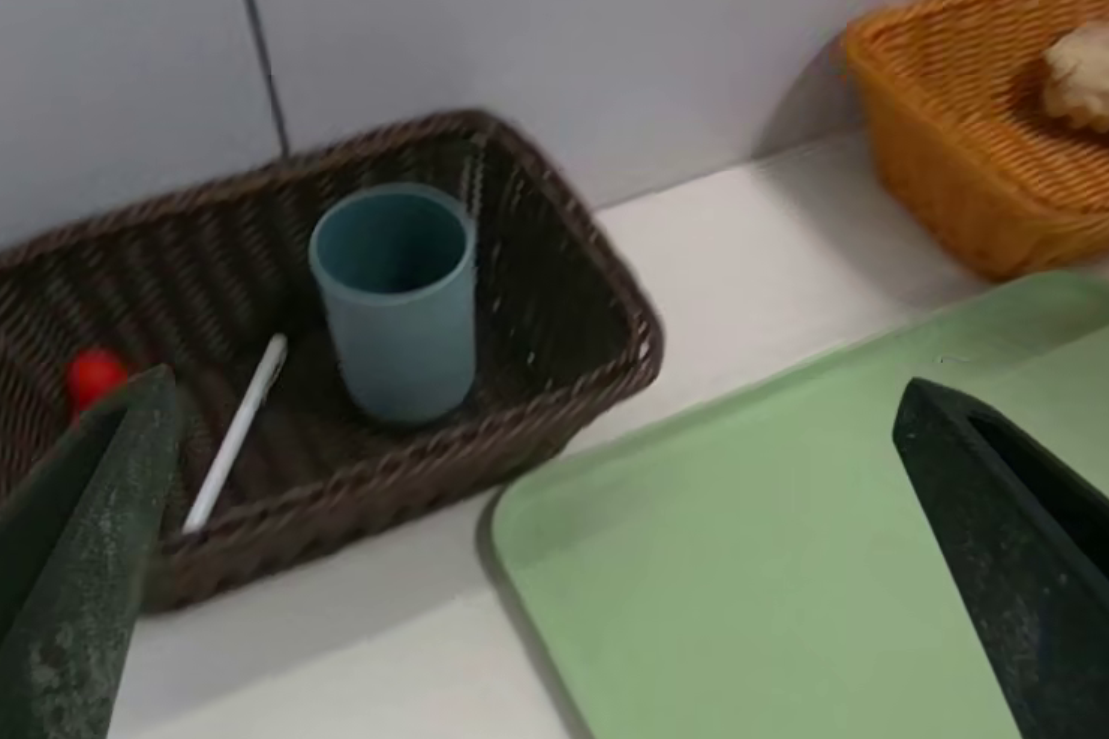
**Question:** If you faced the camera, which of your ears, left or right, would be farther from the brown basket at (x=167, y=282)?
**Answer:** left

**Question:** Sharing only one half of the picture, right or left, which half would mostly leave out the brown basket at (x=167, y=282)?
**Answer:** right

